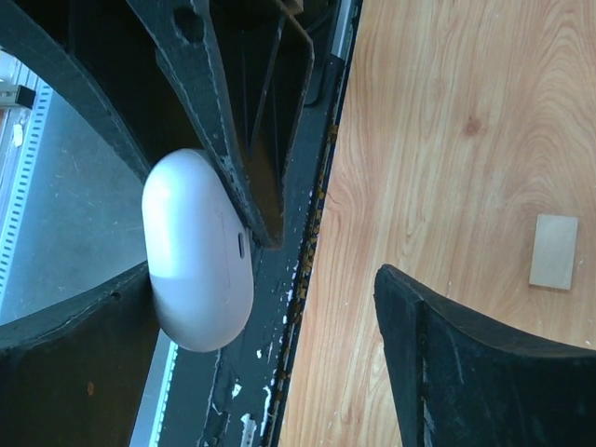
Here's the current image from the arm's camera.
measured distance the surface at column 443, row 59 to the tan block at column 553, row 251 (inches) = 7.1
measured distance the surface at column 3, row 150 to the surface at column 586, row 285 (inches) = 30.9
measured distance the surface at column 60, row 316 to the surface at column 133, row 97 (inches) = 2.9
measured distance the surface at column 372, row 194 to the surface at column 372, row 150 (inches) = 1.6
